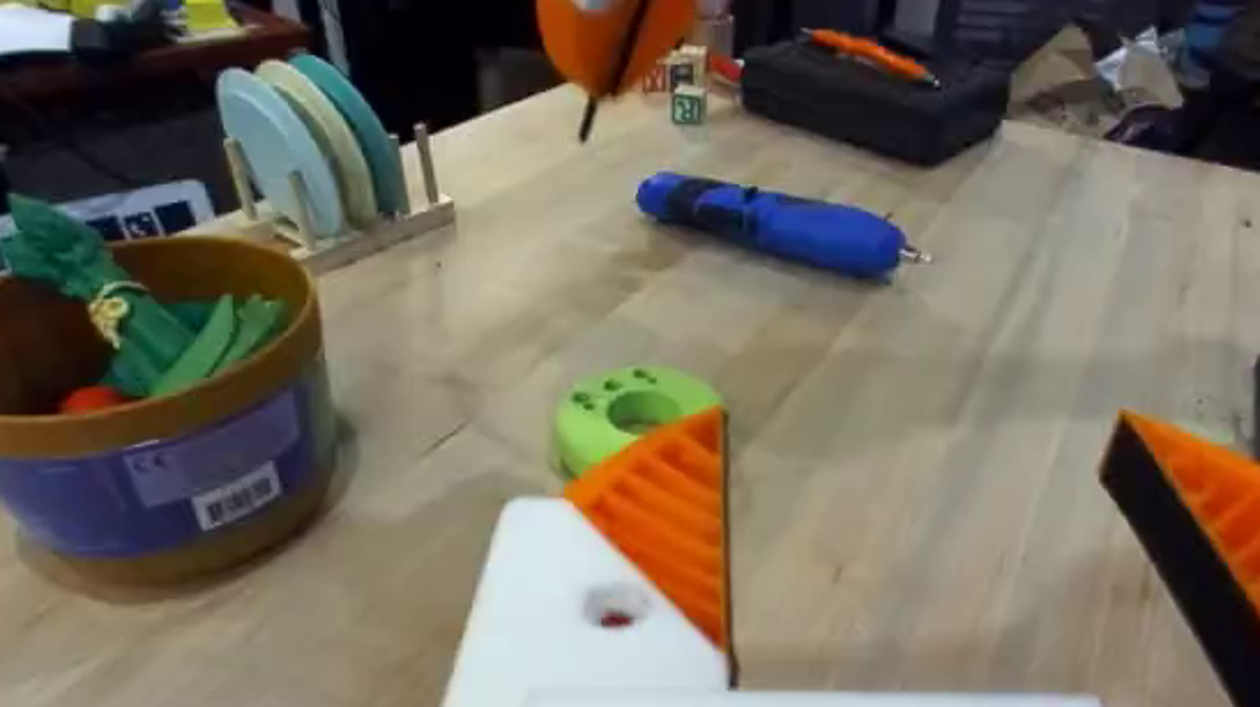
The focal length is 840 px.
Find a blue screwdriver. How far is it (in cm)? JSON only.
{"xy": [830, 236], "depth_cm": 57.9}
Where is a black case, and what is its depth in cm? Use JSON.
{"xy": [809, 88], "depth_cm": 82.1}
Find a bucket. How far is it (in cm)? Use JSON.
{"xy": [155, 489], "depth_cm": 30.7}
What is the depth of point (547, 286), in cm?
56.4
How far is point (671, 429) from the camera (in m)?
0.18
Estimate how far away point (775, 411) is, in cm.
47.0
